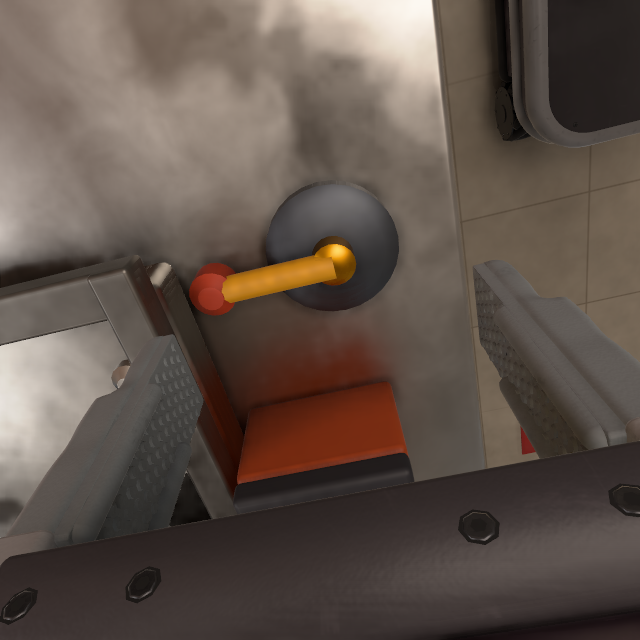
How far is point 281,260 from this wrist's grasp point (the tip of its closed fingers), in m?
0.169

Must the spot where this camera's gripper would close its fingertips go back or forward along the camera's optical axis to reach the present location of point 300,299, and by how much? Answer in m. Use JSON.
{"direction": "forward", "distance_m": 0.178}

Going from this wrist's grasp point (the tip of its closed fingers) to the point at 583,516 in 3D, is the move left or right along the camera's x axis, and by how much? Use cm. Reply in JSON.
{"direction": "right", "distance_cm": 2.8}

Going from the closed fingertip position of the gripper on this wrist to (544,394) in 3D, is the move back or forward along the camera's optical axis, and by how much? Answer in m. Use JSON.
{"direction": "back", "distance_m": 0.052}

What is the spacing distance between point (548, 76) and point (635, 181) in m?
0.510

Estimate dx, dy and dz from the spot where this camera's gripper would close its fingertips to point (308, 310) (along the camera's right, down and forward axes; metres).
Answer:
(-0.011, -0.013, 0.199)

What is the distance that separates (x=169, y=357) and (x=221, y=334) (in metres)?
0.218

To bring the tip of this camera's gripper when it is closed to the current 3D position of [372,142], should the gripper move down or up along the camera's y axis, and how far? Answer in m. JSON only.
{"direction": "up", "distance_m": 0.117}

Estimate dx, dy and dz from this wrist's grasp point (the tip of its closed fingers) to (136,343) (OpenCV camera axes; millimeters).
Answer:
(-112, 8, 129)

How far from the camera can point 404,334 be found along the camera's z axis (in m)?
0.364

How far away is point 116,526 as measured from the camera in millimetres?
100

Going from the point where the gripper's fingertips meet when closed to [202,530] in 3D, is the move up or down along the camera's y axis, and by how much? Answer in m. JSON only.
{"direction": "down", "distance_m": 0.024}

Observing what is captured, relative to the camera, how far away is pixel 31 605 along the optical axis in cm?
6.2

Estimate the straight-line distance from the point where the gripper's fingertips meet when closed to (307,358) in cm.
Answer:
22.1

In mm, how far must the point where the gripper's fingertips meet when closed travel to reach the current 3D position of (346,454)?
188

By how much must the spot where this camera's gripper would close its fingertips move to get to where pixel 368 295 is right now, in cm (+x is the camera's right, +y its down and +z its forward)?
(3.1, -2.3, 17.8)

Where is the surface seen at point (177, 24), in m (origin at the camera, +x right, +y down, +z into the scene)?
(-0.080, -0.166, 0.265)

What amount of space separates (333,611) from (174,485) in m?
0.084

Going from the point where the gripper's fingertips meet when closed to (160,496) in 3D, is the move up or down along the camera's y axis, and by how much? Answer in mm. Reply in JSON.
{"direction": "down", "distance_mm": 39}

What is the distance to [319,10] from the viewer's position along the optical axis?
0.264 meters
